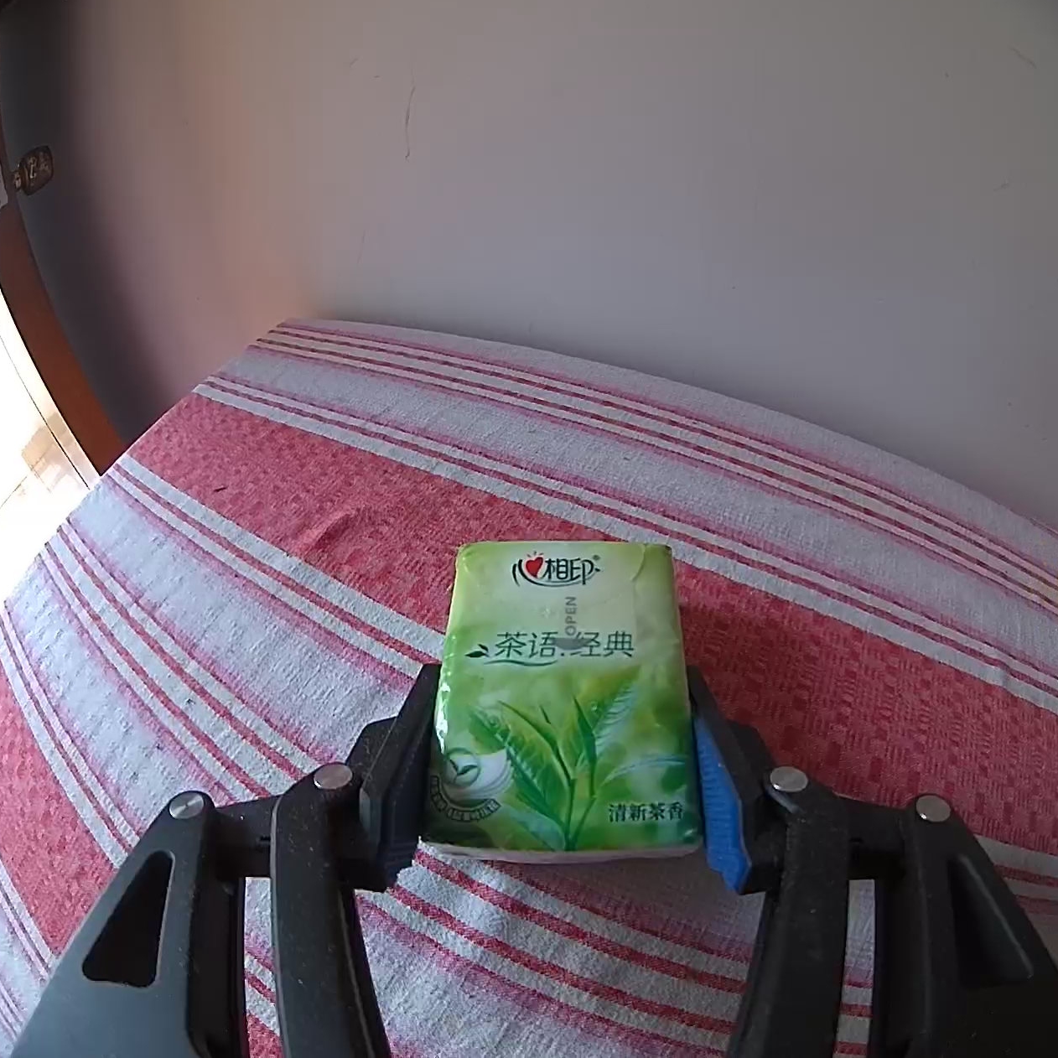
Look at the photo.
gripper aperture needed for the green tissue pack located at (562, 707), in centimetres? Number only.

4.8

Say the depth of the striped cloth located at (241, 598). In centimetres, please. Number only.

14.7

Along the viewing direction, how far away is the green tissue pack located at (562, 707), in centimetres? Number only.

9.2

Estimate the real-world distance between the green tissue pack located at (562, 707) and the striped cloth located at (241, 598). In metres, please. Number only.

0.118

